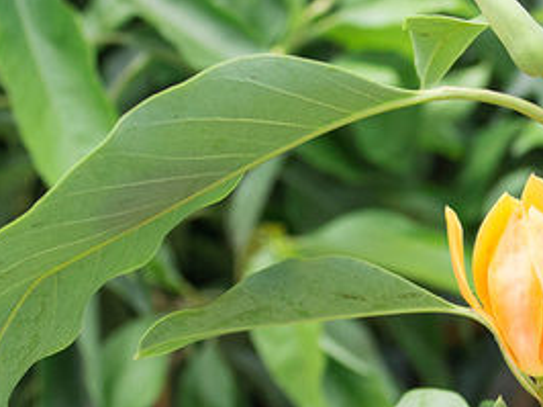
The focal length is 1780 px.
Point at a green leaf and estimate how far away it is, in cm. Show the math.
Pixel: (294, 301)
Endpoints: (143, 338), (462, 309)
Apparent span = sqrt((462 - 143)**2 + (338 - 309)**2) = 320 px
Actual span ~ 6.8 cm
Distance = focal length * actual span / apparent span = 1780 * 6.8 / 320 = 37.8 cm
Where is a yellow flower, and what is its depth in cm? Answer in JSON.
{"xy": [541, 279], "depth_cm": 34.0}
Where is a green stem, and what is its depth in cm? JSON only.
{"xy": [517, 107], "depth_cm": 35.8}
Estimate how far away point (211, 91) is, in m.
0.338
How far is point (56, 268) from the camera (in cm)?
35.1
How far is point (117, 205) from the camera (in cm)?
34.6
